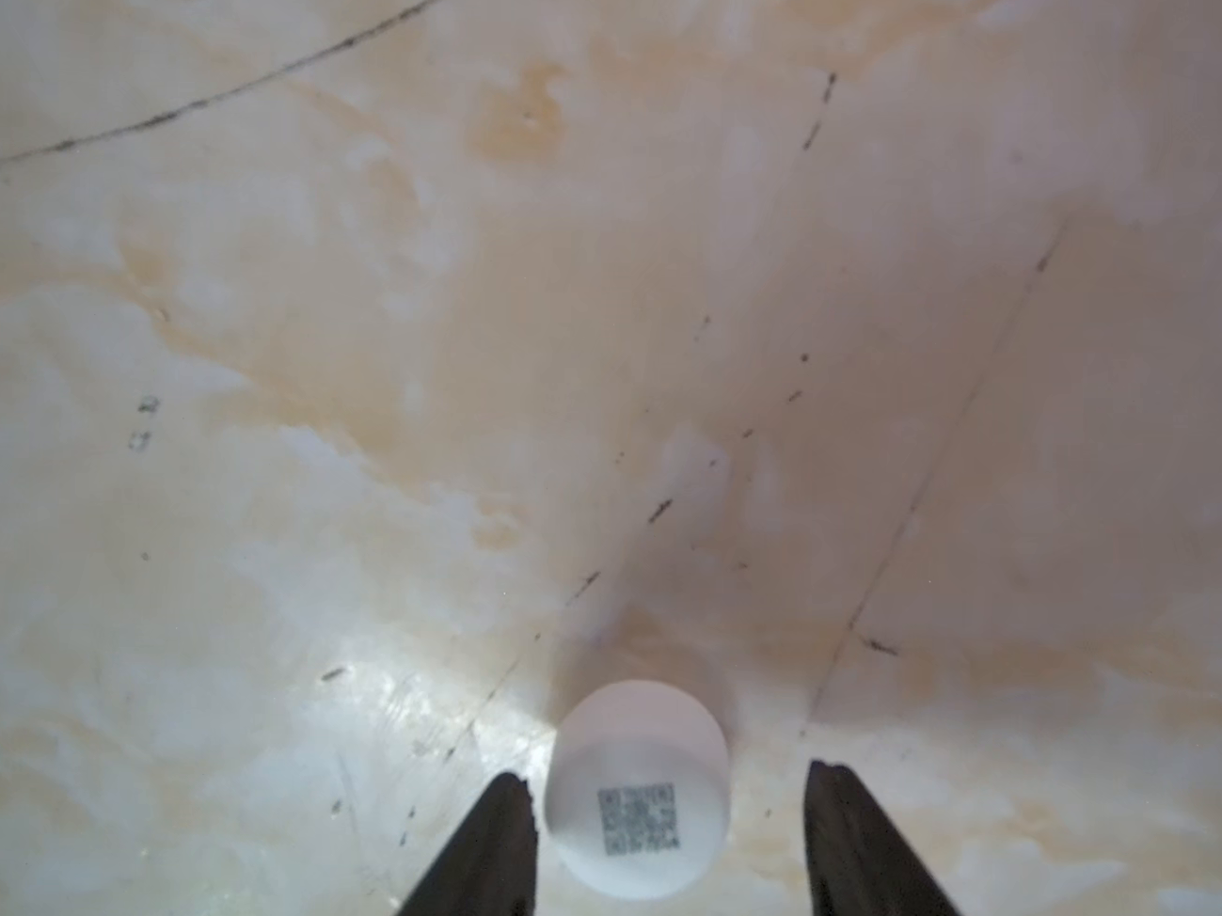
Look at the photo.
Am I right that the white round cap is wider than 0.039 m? No
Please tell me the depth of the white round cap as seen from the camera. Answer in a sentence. In camera coordinates, the white round cap has a depth of 0.097 m.
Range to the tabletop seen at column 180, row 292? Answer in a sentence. The tabletop sits 0.093 m from the camera.
